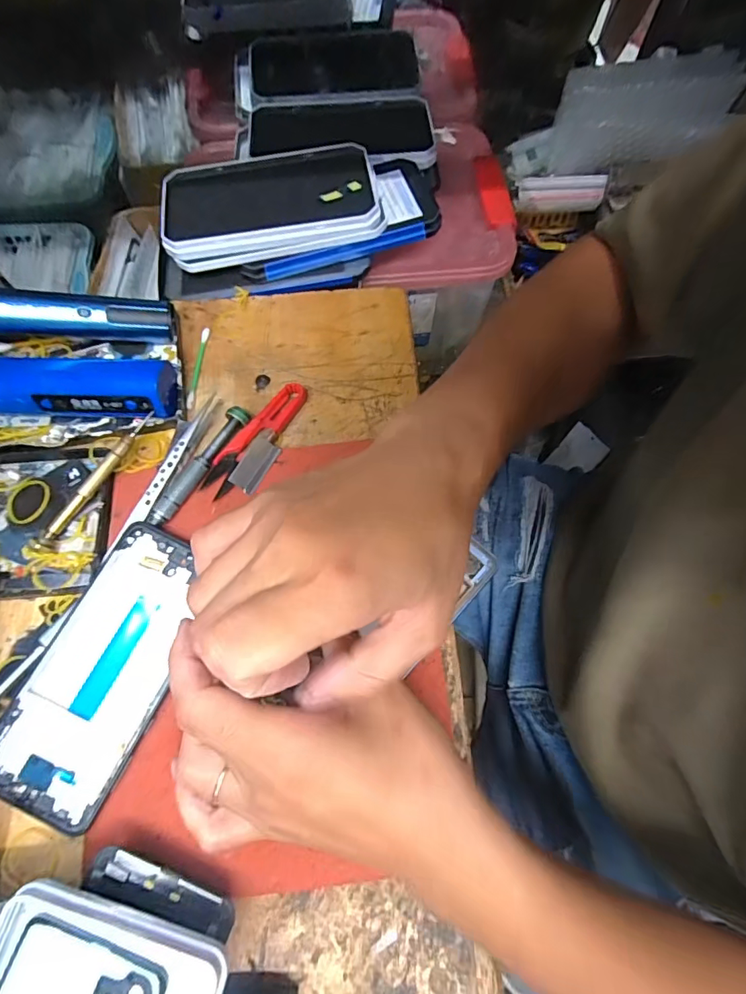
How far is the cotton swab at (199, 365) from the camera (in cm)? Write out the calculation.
Opposite edges: (207, 327), (187, 413)
Real size across the line of sight ≈ 6.6 cm
Size in pixels = √((207 - 187)² + (413 - 327)²) = 88 px
Focal length ≈ 480 px
Depth = focal length · real size / size in pixels = 480 · 6.6 / 88 = 36.0 cm
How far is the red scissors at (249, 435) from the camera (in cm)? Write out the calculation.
Opposite edges: (301, 385), (215, 499)
Real size across the line of sight ≈ 10.1 cm
Size in pixels = √((301 - 215)² + (499 - 385)²) = 143 px
Depth = focal length · real size / size in pixels = 480 · 10.1 / 143 = 33.9 cm
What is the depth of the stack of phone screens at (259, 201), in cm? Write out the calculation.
Opposite edges: (159, 227), (378, 194)
Real size across the line of sight ≈ 18.7 cm
Size in pixels = √((378 - 159)² + (227 - 194)²) = 221 px
Depth = focal length · real size / size in pixels = 480 · 18.7 / 221 = 40.6 cm
